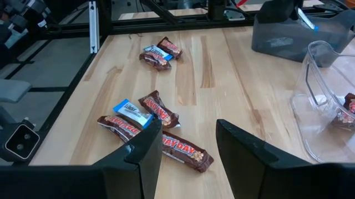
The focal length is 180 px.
Quick one: depth of the blue-and-white bar @ 132,110? Report lengths in centimetres. No need to be exact. Number only. -> 32
How far is the surface at 122,66 to the blue-and-white bar @ 132,110? Report lengths in centimetres. No need to be exact. Number only. -> 18
Can you tell how far the surface at 122,66 is from the camera? Report lengths in centimetres. No need to be exact. Number only. -> 46
How far off is the surface at 182,164 from whoever took this picture? Report lengths in centimetres. No need to be exact. Number only. -> 27
which of the surface at 242,190 and the surface at 208,135 does the camera see from farther away -> surface at 208,135
What distance is there between the surface at 208,135 and the surface at 54,145? Report lengths in centimetres. No need to be exact. Number only. -> 26
Say the depth of the surface at 98,125. Report lengths in centimetres. No need to be exact. Number only. -> 33
What's the depth of the surface at 265,46 in this frame? Report lengths in centimetres. No need to be exact. Number only. -> 44
